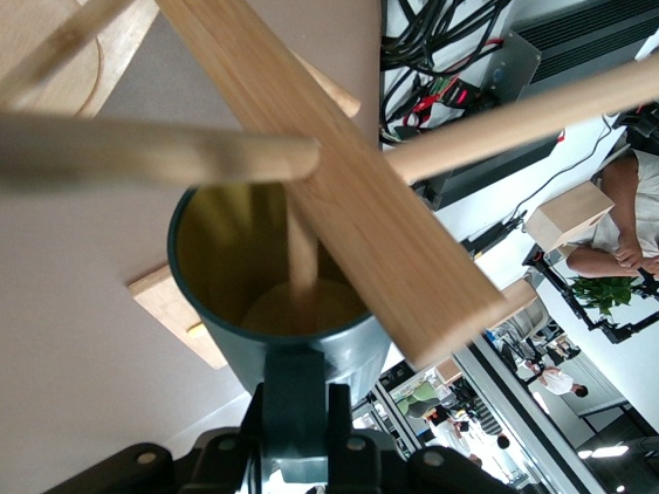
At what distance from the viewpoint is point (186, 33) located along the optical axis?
14.4cm

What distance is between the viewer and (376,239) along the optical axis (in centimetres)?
10.2

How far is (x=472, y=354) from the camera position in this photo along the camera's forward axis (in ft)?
1.804

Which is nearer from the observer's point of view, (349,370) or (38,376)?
(349,370)

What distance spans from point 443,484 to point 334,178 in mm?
74

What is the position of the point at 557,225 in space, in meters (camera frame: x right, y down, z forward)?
(0.583, -0.055, 1.154)

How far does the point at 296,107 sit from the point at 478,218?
92.0 centimetres

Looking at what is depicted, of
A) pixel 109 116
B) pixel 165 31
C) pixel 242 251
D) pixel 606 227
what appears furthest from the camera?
pixel 606 227

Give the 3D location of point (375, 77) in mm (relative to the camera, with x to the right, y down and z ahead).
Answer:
(46, -172, 463)

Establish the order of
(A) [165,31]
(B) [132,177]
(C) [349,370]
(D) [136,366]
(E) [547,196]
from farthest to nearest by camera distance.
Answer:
(E) [547,196], (D) [136,366], (A) [165,31], (C) [349,370], (B) [132,177]

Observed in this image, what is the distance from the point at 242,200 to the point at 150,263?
0.363 metres

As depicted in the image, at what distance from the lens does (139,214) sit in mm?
429

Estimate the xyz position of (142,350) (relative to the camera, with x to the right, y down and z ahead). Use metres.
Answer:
(-0.259, 0.144, 0.624)

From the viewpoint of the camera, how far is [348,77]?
0.442m

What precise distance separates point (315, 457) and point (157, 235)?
39.0 cm

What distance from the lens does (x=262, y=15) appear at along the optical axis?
0.343 m

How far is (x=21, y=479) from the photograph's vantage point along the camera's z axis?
2.391ft

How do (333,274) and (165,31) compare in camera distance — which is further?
(165,31)

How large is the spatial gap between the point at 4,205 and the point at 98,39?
0.155m

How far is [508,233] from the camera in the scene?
3.720 feet

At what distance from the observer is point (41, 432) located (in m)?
0.647

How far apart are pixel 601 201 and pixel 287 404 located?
1.309 meters
